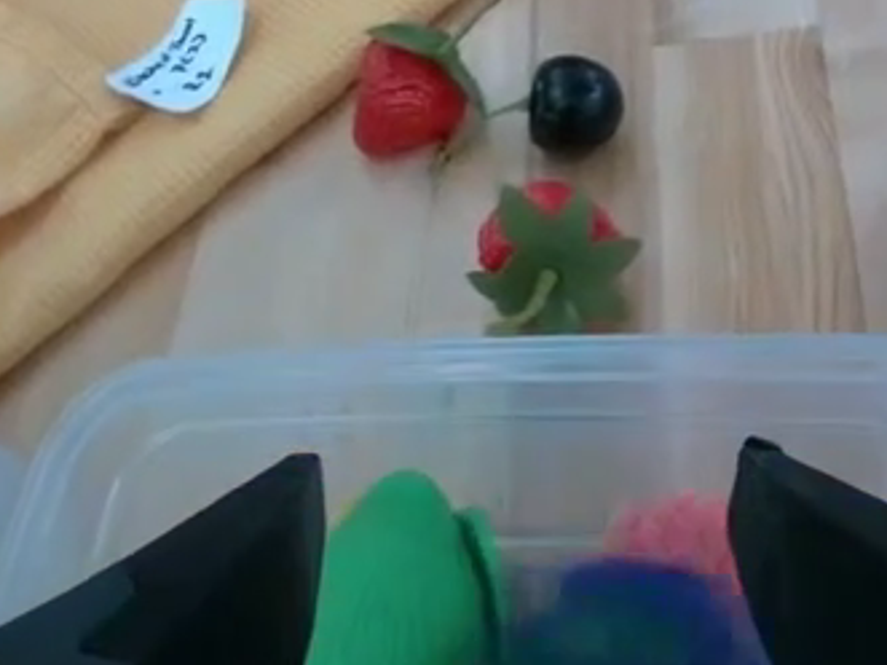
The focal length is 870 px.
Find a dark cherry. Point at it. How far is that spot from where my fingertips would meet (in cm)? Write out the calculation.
Where the fingertips would meet: at (520, 489), depth ≈ 11.0 cm
Dark cherry: at (572, 103), depth ≈ 21.9 cm
Forward = object depth − fingertip depth = 21.9 − 11.0 = 10.9 cm
Right of the fingertips ≈ 2.3 cm
Down from the fingertips ≈ -7.8 cm
Straight-line distance = √(forward² + right² + down²) = √(10.9² + 2.3² + (-7.8)²) = 13.6 cm
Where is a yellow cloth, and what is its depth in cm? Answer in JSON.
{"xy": [87, 89], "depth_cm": 28.0}
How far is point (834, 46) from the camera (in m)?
0.228
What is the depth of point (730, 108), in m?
0.228
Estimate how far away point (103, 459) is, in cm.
16.9
